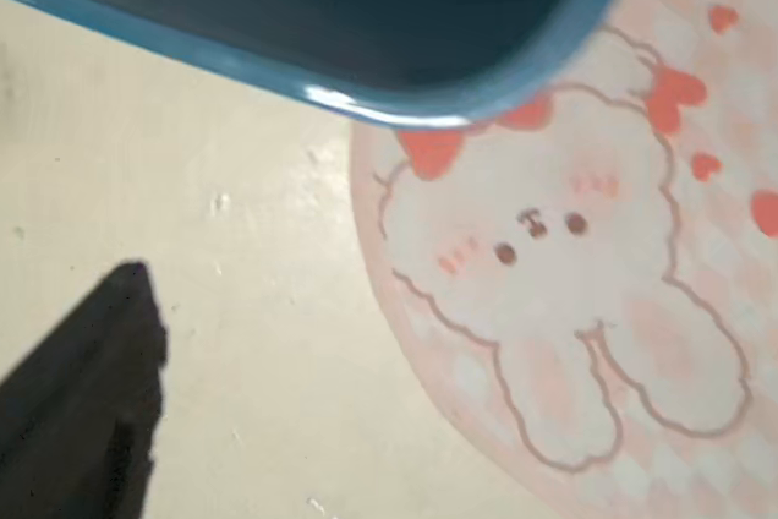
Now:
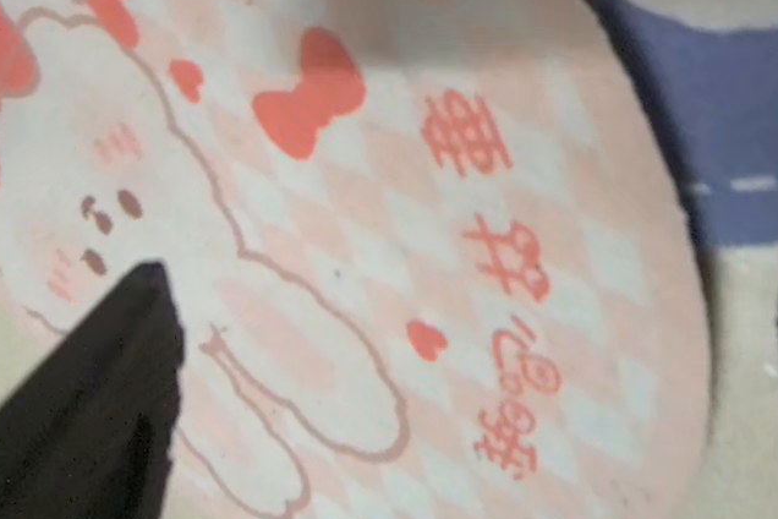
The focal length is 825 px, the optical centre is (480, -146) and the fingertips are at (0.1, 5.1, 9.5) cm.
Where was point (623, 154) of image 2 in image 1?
out of view
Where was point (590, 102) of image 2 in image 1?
out of view
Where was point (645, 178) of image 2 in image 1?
out of view
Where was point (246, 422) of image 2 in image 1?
[586, 393]
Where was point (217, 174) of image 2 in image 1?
[683, 226]
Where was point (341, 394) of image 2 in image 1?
[694, 387]
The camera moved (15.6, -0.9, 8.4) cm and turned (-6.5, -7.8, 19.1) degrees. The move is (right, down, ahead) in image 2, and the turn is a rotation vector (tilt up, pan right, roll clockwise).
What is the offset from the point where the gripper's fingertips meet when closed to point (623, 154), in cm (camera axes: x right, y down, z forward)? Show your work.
Match in image 1: out of view, so can't triangulate
Depth ≈ 10.4 cm
Right of the camera ≈ 1.8 cm
Down from the camera ≈ 3.5 cm
From the fingertips = (right, down, depth) − fingertips = (1.8, 3.5, 10.4) − (0.1, 5.1, 9.5) = (1.7, -1.6, 0.9) cm
Is that point where the fingertips would close? maybe
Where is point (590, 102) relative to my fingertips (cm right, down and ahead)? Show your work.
Match in image 1: out of view, so can't triangulate
Depth ≈ 10.3 cm
Right of the camera ≈ 1.4 cm
Down from the camera ≈ 2.9 cm
From the fingertips = (right, down, depth) − fingertips = (1.4, 2.9, 10.3) − (0.1, 5.1, 9.5) = (1.3, -2.2, 0.8) cm
Is that point where the fingertips would close? no
